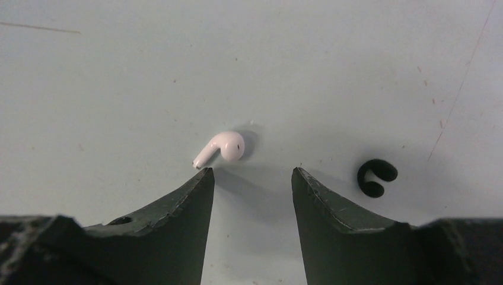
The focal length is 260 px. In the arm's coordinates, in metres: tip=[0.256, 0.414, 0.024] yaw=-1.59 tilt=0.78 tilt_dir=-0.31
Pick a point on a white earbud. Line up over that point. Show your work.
White earbud: at (228, 141)
Spot straight below the gripper: (248, 169)
Gap right in the picture ≈ -0.013 m
Gap up in the picture ≈ 0.019 m
Picture right, in the arm's axes = (cos(yaw), sin(yaw)) = (cos(-1.59), sin(-1.59)) = (-0.019, -1.000)
Picture up, in the arm's axes = (-sin(yaw), cos(yaw)) = (1.000, -0.019)
Move = gap right × picture right + gap up × picture up = -0.013 × (-0.019, -1.000) + 0.019 × (1.000, -0.019) = (0.019, 0.013) m
New position = tip + move = (0.256, 0.414) + (0.019, 0.013) = (0.275, 0.427) m
Length of the move = √(0.019² + 0.013²) = 0.023 m
Already lined up (within 0.02 m)? 0.023 ≥ 0.02, so no
